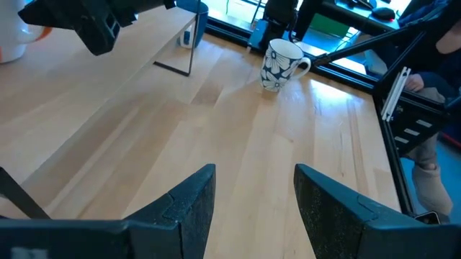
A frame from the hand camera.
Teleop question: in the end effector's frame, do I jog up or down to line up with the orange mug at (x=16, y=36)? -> up
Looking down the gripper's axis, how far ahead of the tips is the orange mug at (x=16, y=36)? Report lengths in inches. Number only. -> 6.9
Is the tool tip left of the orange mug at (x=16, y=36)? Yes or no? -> no
